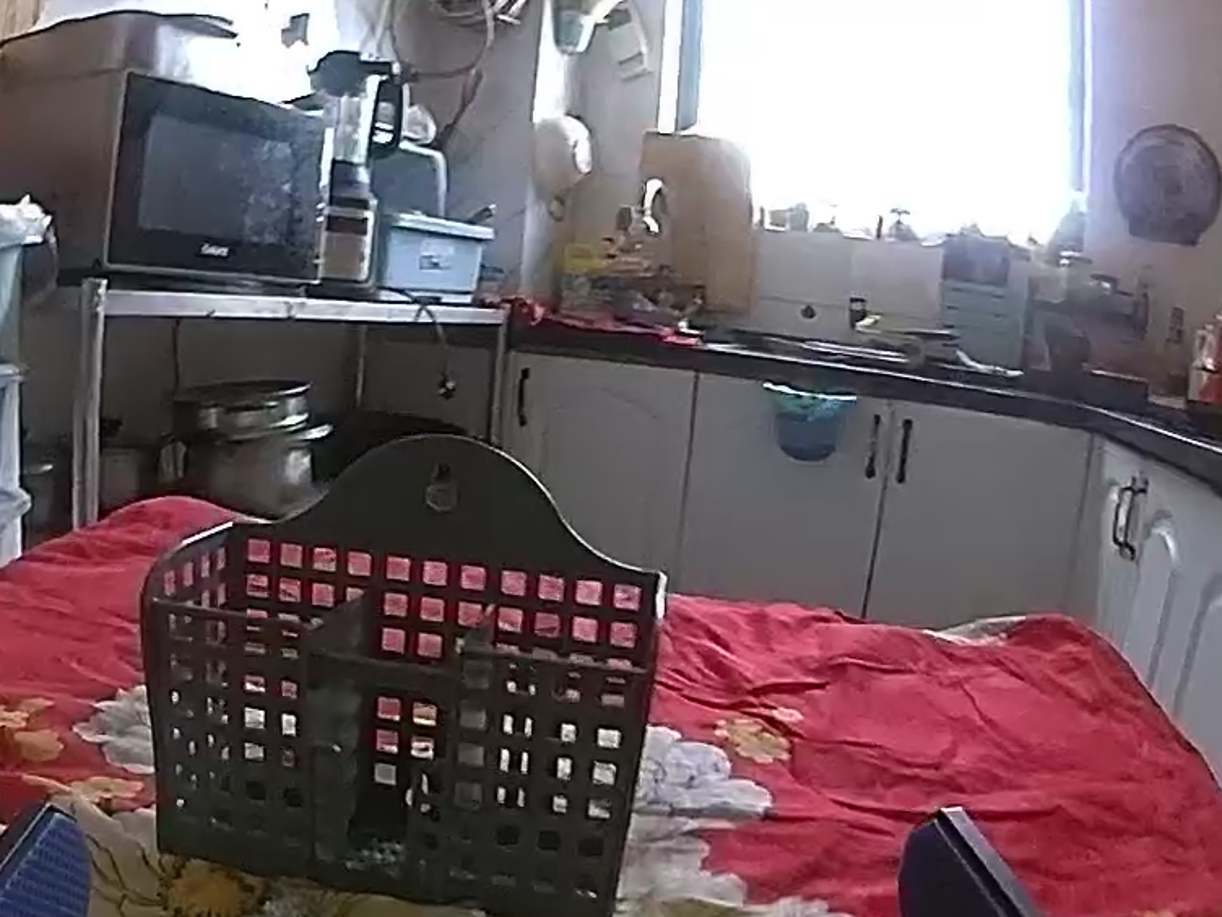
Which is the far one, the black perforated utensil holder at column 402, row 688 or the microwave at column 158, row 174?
the microwave
